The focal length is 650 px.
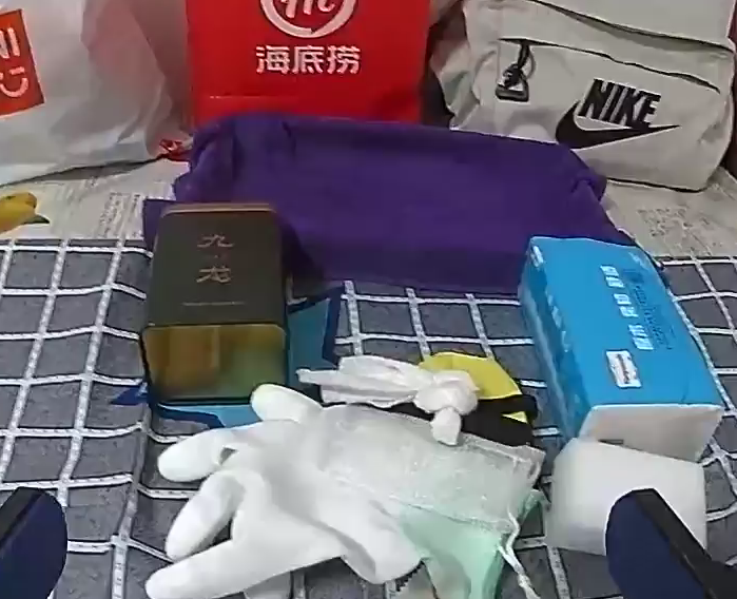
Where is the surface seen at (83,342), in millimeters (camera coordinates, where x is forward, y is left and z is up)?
(381, 179, -27)

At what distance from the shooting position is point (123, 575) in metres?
0.257

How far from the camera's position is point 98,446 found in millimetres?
324

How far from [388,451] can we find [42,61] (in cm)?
41.3

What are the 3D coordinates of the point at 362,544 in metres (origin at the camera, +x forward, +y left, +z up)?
(0.253, 0.002, -0.101)

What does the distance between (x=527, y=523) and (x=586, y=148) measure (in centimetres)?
42.8

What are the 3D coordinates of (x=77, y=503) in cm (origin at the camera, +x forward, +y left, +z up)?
(29.1, 14.6, -10.3)

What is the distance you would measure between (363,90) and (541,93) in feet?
0.576

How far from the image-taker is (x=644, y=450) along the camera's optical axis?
33.6cm

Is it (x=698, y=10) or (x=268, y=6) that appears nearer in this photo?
(x=268, y=6)

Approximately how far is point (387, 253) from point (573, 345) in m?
0.152

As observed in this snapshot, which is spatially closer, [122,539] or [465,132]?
[122,539]

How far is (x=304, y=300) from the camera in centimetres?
44.3

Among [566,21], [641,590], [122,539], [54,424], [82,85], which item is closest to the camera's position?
[641,590]

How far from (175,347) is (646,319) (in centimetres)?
27.2

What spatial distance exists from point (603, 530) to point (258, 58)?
0.497 m

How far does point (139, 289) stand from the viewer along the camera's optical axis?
1.391 feet

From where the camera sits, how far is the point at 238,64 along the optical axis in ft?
1.904

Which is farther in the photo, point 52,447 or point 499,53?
point 499,53

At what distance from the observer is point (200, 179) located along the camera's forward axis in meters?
0.497

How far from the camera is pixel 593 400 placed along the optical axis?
12.48 inches

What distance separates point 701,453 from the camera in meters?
0.356

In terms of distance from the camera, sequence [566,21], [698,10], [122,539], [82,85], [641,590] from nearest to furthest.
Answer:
[641,590]
[122,539]
[82,85]
[566,21]
[698,10]
